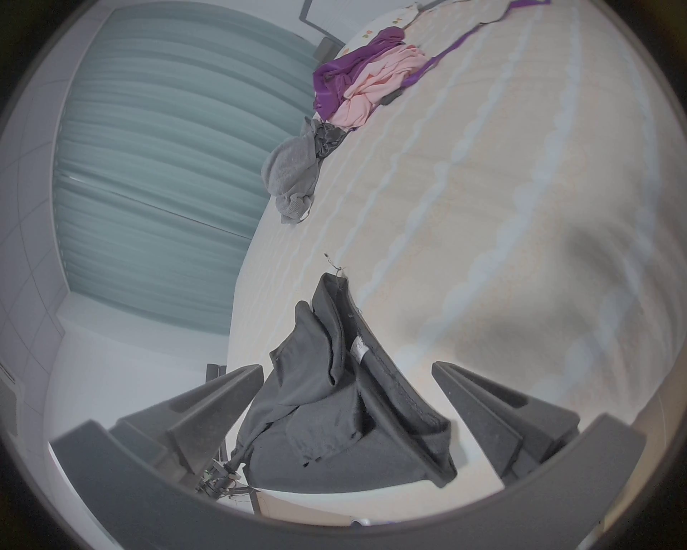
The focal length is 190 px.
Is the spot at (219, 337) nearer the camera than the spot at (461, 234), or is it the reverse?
The spot at (461, 234).
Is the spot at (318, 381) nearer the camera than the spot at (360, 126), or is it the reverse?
The spot at (318, 381).
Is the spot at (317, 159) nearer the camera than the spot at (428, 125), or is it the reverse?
The spot at (428, 125).
